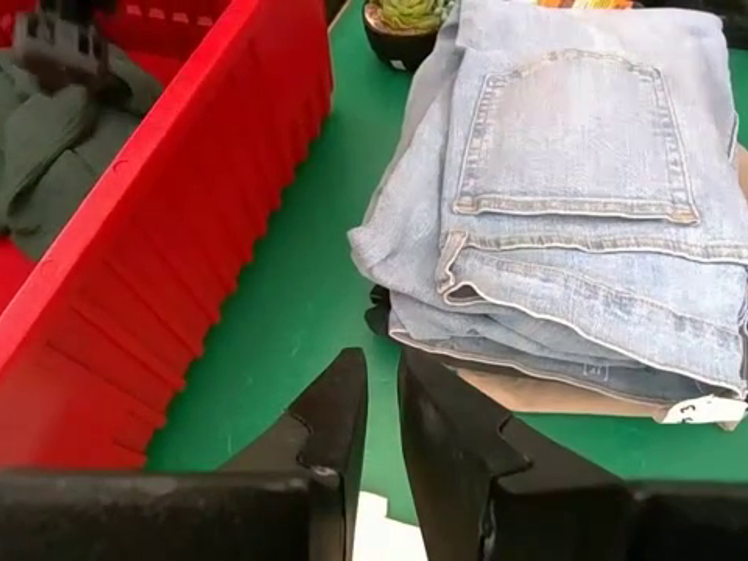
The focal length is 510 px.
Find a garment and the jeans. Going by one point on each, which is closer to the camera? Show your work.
Garment: pixel (5, 164), depth ≈ 46.7 cm
Jeans: pixel (555, 236), depth ≈ 32.9 cm
Comparison: 32.9 < 46.7
Closer: jeans
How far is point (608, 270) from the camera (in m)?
0.308
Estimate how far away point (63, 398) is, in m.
0.267
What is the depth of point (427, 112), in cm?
40.4
